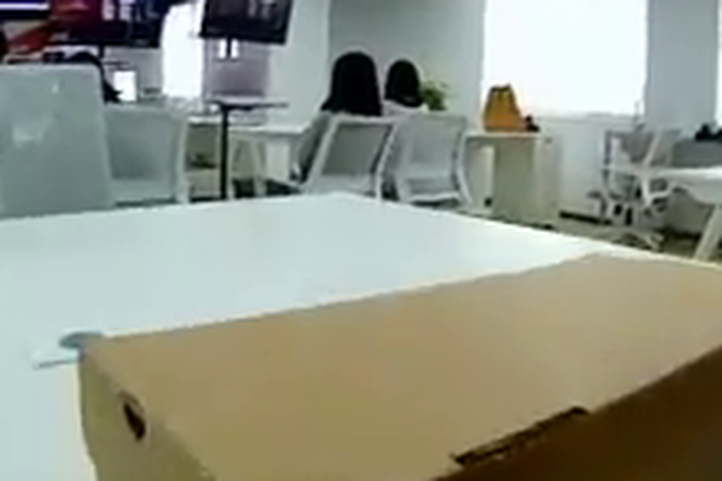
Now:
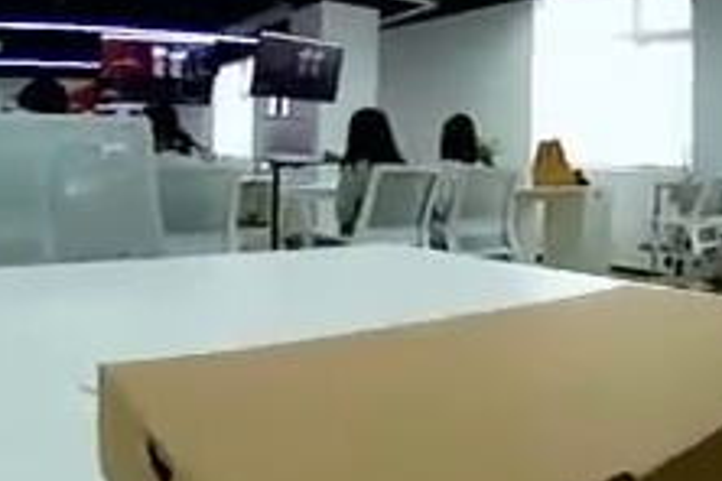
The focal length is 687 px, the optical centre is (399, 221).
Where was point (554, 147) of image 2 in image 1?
[505, 93]
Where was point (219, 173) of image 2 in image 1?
[169, 118]
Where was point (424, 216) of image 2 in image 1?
[377, 164]
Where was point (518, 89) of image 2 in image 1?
[470, 34]
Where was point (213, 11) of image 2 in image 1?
out of view
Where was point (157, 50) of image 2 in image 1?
out of view
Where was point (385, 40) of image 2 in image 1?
out of view
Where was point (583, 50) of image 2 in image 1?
out of view
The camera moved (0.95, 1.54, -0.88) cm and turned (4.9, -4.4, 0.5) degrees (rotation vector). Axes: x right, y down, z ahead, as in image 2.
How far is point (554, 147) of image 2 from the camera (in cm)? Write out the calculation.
In image 1: (505, 93)
Lens distortion: small
Corrected for the turn = (505, 93) rotated by (-4.9, 4.4, -0.5) degrees = (557, 150)
Shift in x = 557 − 554 = 3 px, too small to triangulate
Depth by eye ≈ 487.7 cm
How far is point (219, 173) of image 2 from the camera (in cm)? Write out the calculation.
In image 1: (169, 118)
Lens distortion: too large to triangulate
Depth by eye ≈ 275.7 cm
